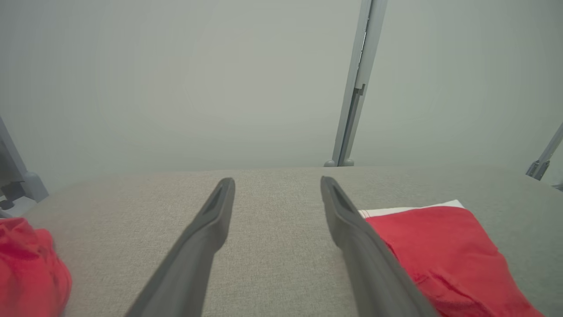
Relative to the camera, point column 412, row 23 sits at a depth of 59.8 centimetres.
The garment at column 444, row 255 lies at roughly 19.5 centimetres from the camera.
In terms of distance to the camera, between point column 469, row 252 and point column 322, row 45 the larger belongs to point column 322, row 45.
The range from the camera to point column 99, row 123 is 58.9 centimetres.
Point column 268, row 240 appears at a camera distance of 26.6 centimetres.
The depth of point column 144, row 127 is 61.7 centimetres.
The distance between the lens and point column 254, row 65 is 58.8 centimetres.
